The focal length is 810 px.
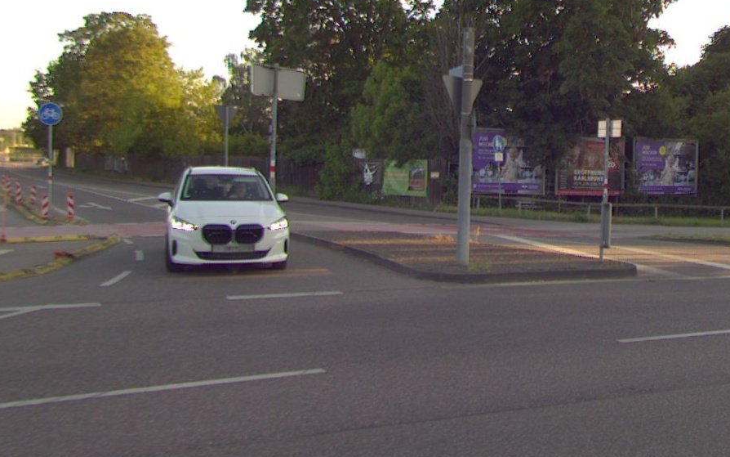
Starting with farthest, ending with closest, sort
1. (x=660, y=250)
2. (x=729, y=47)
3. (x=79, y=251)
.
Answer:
1. (x=729, y=47)
2. (x=660, y=250)
3. (x=79, y=251)

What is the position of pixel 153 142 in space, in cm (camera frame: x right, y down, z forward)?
(-1517, -605, 6150)

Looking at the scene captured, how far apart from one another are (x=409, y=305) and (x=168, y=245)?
4627 mm

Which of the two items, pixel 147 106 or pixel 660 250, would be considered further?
pixel 147 106

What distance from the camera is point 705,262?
14812mm

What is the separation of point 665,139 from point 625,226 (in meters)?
12.6

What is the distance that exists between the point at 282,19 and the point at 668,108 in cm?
2575

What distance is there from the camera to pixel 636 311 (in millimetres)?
9085

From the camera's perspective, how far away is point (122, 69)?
6745 centimetres

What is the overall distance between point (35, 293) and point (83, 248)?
4.88 m

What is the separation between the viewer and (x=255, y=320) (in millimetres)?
8679

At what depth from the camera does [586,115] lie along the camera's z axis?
33.2 meters

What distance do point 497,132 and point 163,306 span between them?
1007 inches

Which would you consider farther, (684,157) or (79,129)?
(79,129)

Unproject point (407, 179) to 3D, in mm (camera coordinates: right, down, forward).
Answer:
(1957, -2075, 35581)

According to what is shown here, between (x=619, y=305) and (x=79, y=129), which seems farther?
(x=79, y=129)

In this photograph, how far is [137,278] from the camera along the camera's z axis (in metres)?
12.0

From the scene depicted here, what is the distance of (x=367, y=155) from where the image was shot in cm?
3851

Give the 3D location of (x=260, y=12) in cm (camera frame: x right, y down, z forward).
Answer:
(-688, -1393, 5517)

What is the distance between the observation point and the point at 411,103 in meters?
39.4

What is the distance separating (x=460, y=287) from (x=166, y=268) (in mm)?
4697

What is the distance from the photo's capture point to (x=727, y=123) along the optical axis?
114ft

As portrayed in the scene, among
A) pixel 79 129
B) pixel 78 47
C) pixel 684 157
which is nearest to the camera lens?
pixel 684 157
